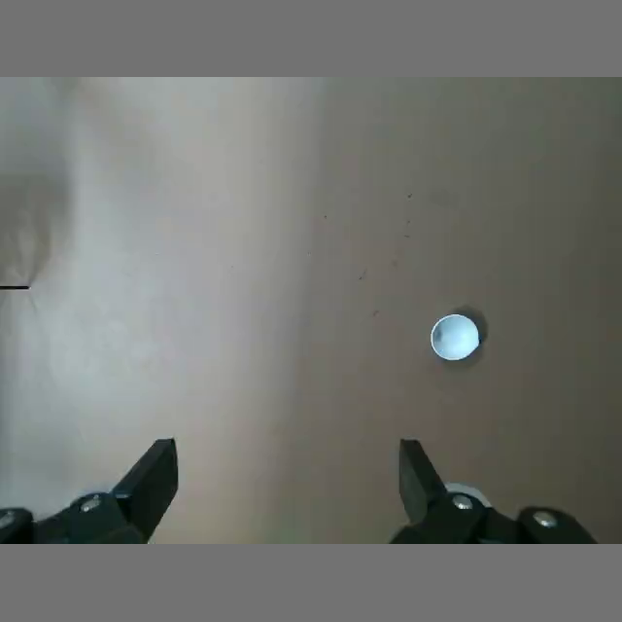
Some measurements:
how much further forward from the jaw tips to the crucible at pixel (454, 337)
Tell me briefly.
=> Looks like 39 cm.
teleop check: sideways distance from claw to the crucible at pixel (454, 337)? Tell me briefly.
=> Something like 21 cm right.
